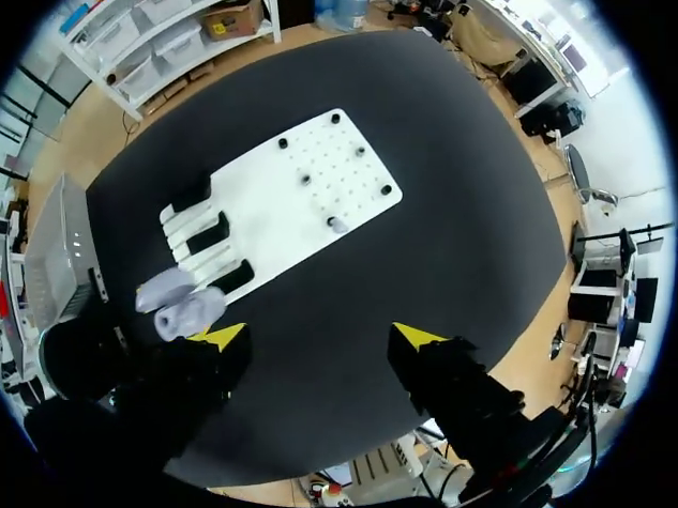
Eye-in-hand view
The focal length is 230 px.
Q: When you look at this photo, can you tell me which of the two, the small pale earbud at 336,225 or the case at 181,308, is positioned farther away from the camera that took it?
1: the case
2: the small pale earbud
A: 2
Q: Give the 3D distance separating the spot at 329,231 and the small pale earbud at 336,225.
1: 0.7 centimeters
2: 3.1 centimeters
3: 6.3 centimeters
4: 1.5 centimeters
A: 2
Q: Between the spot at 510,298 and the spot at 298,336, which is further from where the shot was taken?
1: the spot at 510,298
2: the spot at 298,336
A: 1
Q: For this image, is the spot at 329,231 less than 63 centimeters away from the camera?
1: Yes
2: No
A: 1
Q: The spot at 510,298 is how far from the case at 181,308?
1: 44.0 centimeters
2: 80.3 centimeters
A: 1
